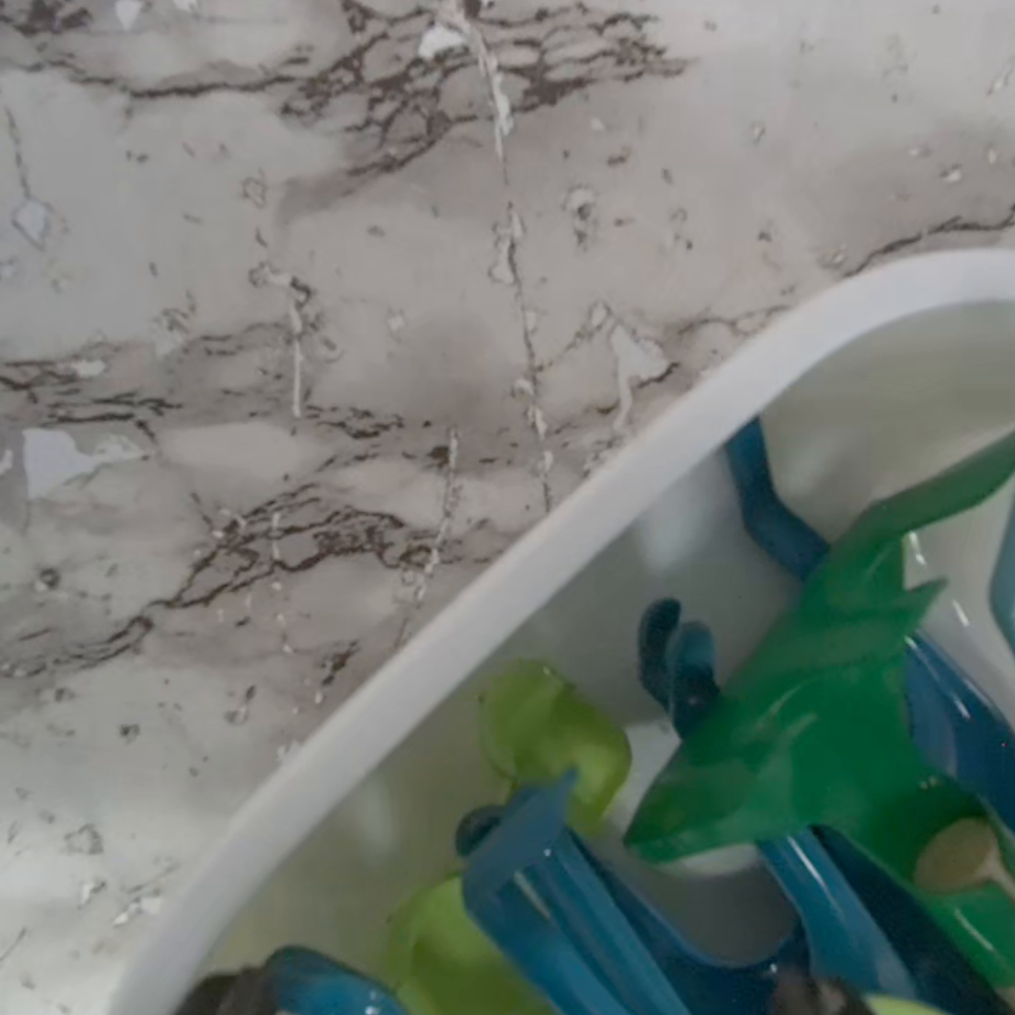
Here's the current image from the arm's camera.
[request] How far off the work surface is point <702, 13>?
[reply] 0 centimeters.
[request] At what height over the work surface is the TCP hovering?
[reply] 6 centimeters.
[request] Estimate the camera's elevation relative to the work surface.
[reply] 16 centimeters.
